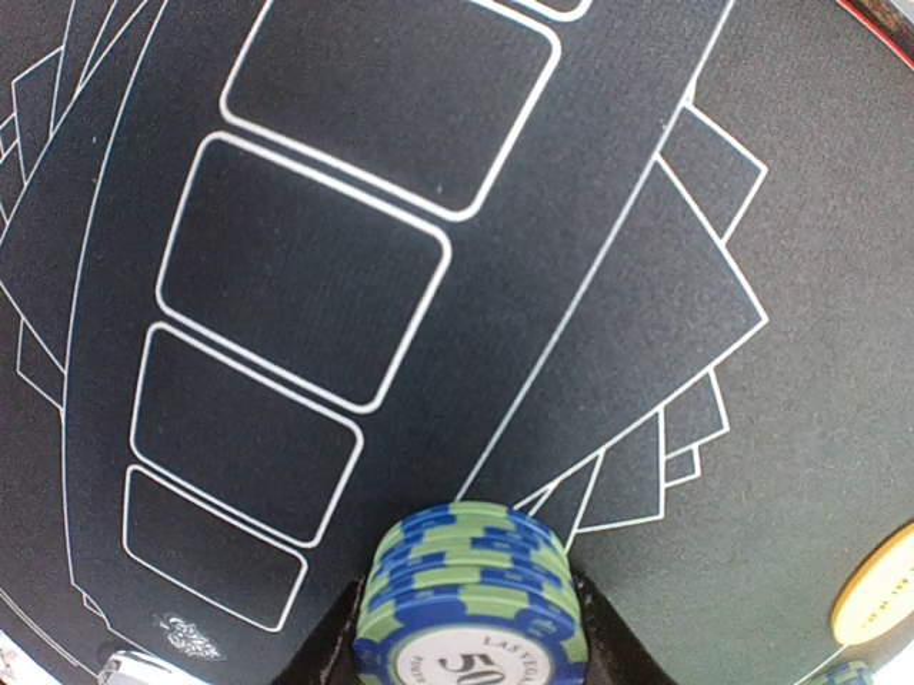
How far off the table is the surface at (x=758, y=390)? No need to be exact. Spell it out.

Zero millimetres

